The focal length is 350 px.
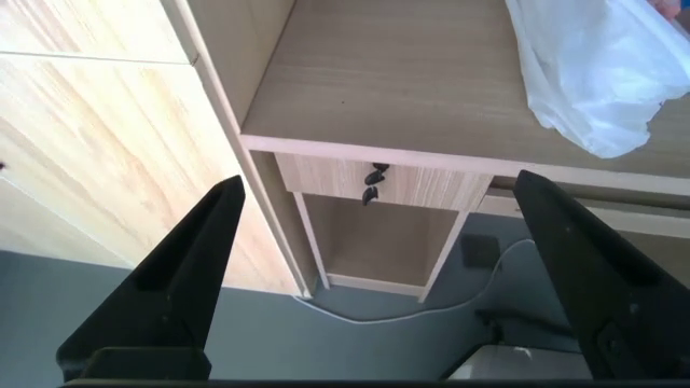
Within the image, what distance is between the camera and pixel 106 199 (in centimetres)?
59.4

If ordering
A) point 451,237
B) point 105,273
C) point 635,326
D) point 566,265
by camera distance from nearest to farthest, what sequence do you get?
point 635,326
point 566,265
point 451,237
point 105,273

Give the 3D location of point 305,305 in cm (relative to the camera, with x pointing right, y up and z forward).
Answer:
(-10.9, -30.0, 102.5)

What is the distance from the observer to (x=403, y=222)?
39.87 inches

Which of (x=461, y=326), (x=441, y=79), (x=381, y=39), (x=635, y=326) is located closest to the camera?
(x=635, y=326)

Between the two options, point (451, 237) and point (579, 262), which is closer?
point (579, 262)

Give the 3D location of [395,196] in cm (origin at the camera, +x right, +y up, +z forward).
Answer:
(7.5, 0.8, 51.2)

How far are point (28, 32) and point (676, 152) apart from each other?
2.206 feet

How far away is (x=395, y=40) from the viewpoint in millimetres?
509

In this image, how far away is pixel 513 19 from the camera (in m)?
0.460

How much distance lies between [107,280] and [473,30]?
1.214 metres

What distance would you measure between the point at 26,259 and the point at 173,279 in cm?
146.1

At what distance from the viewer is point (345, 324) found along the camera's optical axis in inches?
39.05

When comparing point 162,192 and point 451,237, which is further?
point 451,237

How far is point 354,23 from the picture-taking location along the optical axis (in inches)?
21.10

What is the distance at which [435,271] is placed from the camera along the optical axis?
79.1cm

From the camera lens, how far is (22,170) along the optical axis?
0.548 m

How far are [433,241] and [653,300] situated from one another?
2.552 ft

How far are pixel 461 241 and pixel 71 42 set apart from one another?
3.387 feet

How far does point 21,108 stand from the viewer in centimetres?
41.3

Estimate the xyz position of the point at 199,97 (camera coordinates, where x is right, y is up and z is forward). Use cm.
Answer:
(-14.7, 10.8, 36.0)

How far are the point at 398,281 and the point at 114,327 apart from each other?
894mm

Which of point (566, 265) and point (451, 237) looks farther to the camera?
point (451, 237)
